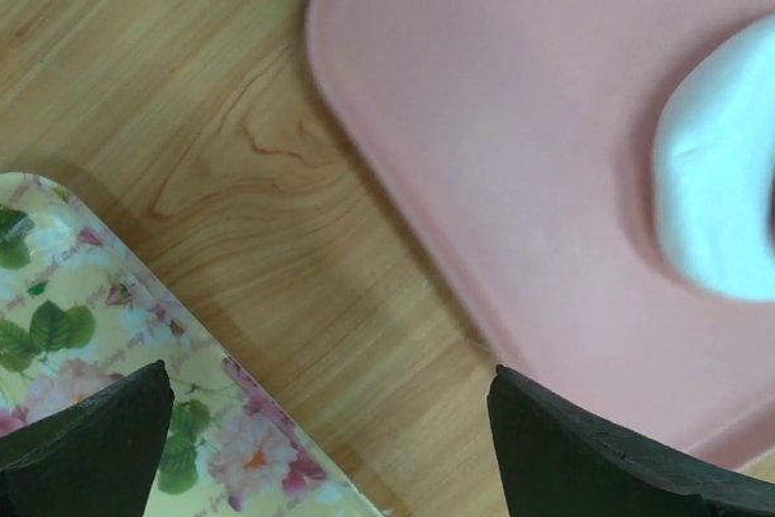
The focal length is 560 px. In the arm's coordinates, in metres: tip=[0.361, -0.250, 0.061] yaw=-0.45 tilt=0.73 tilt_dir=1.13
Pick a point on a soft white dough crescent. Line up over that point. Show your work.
Soft white dough crescent: pixel (726, 116)
Going straight down, the gripper lands at: (330, 340)
Offset right in the picture ≈ 0.124 m
Offset up in the picture ≈ 0.077 m
Picture right, in the arm's axes = (cos(yaw), sin(yaw)) = (cos(-0.45), sin(-0.45)) = (0.900, -0.435)
Picture up, in the arm's axes = (-sin(yaw), cos(yaw)) = (0.435, 0.900)
Move = offset right × picture right + offset up × picture up = 0.124 × (0.900, -0.435) + 0.077 × (0.435, 0.900) = (0.145, 0.015) m
Goal = tip + move = (0.361, -0.250) + (0.145, 0.015) = (0.506, -0.235) m
Distance to move = √(0.145² + 0.015²) = 0.146 m
Lined up already (within 0.02 m)? 0.146 ≥ 0.02, so no
